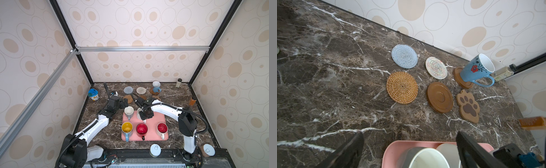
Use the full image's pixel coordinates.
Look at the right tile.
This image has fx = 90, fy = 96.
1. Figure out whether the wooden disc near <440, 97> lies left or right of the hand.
right
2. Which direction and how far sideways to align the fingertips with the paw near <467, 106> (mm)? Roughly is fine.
right: 234 mm
